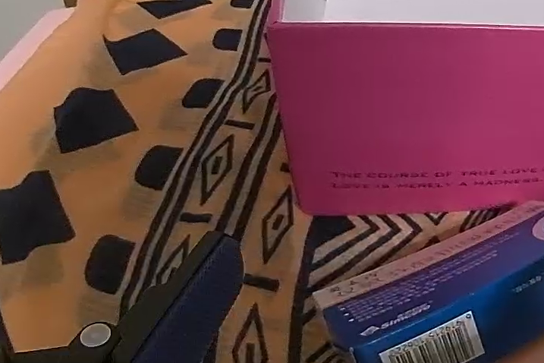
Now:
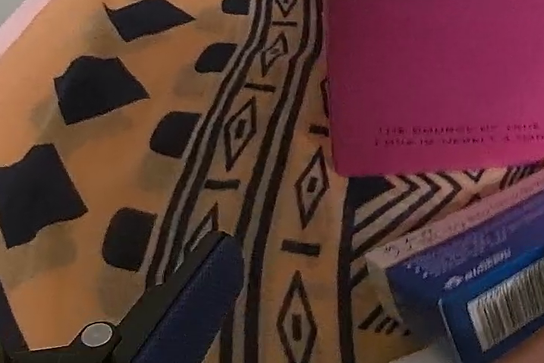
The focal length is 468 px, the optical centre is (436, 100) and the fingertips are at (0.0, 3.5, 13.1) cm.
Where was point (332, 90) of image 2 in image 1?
[288, 137]
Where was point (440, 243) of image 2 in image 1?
[376, 288]
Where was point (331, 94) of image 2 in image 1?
[288, 140]
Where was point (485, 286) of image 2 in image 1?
[401, 337]
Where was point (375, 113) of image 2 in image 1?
[328, 160]
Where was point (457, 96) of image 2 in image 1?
[415, 143]
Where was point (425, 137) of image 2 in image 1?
[380, 181]
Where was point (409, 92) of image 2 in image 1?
[361, 141]
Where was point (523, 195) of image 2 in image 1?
[467, 244]
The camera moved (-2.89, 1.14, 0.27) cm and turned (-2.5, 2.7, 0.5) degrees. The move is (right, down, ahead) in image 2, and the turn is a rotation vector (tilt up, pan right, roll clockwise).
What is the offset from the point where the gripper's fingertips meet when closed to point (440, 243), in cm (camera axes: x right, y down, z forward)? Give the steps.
Match in image 1: (376, 288)
Lens distortion: large, but it has little effect on this depth
With the camera's turn undone = (376, 288) rotated by (2.5, -2.7, -0.5) degrees = (356, 267)
Disparity in x = 356 - 440 = -84 px
Pixels from centre = 356 - 436 = -80 px
Depth = (focal length · move right - pixels from centre · move ahead) / disparity = (468 · (-2.89) - (-80) · 0.27) / (-84) = (-1352.52 - (-21.6)) / (-84) = -1330.92 / (-84) = 15.8 cm
Right of the camera ≈ 0.2 cm
Down from the camera ≈ 5.0 cm
Offset = (right, down, depth) - fingertips = (0.2, 5.0, 15.8) - (0.0, 3.5, 13.1) = (0.2, 1.5, 2.7) cm
Between the fingers? no
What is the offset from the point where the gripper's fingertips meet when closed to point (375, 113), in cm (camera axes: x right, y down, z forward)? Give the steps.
Match in image 1: (328, 160)
Lens distortion: small
With the camera's turn undone = (328, 160) rotated by (2.5, -2.7, -0.5) degrees = (306, 141)
Disparity in x = 306 - 375 = -69 px
Pixels from centre = 306 - 436 = -130 px
Depth = (focal length · move right - pixels from centre · move ahead) / disparity = (468 · (-2.89) - (-130) · 0.27) / (-69) = (-1352.52 - (-35.1)) / (-69) = -1317.42 / (-69) = 19.1 cm
Right of the camera = (x - centre x) · depth / focal length = (375 - 436) · 19.1 / 468 = -2.5 cm
Down from the camera = (y - centre y) · depth / focal length = (113 - 100) · 19.1 / 468 = 0.5 cm
Offset = (right, down, depth) - fingertips = (-2.5, 0.5, 19.1) - (0.0, 3.5, 13.1) = (-2.5, -3.0, 6.0) cm
Between the fingers? no
